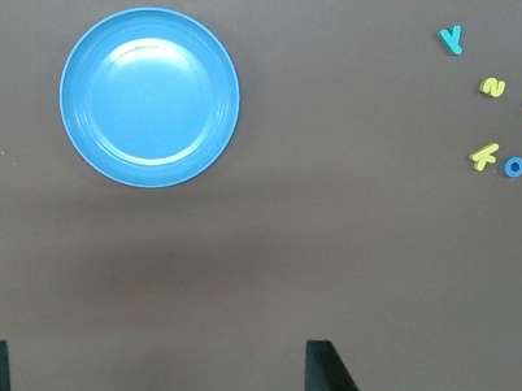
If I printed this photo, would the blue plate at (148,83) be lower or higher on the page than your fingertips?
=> The blue plate at (148,83) is higher in the photo.
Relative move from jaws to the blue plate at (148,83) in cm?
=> Seen from the gripper's frame, the fingertips reach the blue plate at (148,83) by moving 3.8 cm left, 11.4 cm up and 41.5 cm forward.
